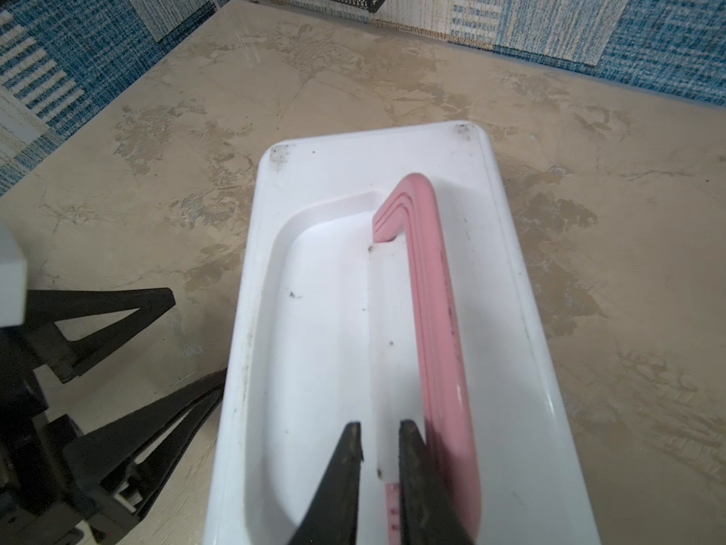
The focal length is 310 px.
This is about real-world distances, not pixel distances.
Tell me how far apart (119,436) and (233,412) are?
0.061 metres

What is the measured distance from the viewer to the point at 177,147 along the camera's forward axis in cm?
39.9

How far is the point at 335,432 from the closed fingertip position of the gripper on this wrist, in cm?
3.9

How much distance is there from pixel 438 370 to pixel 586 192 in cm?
29.7

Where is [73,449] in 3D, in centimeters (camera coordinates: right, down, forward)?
(-11.9, 6.8, 13.5)

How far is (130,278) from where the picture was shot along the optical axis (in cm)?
32.6

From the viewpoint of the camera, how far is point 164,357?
285 millimetres

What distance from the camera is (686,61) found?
0.320 meters

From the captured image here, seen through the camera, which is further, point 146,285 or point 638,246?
point 146,285

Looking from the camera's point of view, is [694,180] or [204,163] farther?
[204,163]

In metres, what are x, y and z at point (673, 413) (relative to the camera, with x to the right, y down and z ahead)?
(0.221, 0.094, 0.206)

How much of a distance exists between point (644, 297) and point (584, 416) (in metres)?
0.110

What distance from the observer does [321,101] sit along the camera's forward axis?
39.7cm

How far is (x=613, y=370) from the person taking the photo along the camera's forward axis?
223mm

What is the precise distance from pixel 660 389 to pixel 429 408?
236mm

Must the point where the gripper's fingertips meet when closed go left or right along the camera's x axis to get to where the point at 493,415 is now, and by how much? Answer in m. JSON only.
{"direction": "right", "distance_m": 0.045}

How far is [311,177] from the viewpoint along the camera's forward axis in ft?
0.563

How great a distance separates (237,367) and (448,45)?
0.466 m

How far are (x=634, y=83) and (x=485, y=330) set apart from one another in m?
0.441

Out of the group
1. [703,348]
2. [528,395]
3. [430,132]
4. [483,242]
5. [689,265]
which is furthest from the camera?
[689,265]

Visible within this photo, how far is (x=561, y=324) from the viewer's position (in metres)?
0.242

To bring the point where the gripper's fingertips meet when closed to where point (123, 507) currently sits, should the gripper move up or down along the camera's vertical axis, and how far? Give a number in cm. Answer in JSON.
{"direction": "down", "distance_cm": 5.4}

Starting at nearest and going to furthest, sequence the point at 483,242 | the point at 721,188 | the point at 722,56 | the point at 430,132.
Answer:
the point at 483,242
the point at 430,132
the point at 721,188
the point at 722,56

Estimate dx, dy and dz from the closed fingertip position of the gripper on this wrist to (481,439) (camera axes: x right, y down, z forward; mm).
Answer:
(39, 8, 16)

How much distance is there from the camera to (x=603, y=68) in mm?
365

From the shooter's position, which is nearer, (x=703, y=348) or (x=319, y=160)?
(x=319, y=160)

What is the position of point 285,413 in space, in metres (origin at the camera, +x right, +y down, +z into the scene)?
(-0.032, 0.056, 0.134)
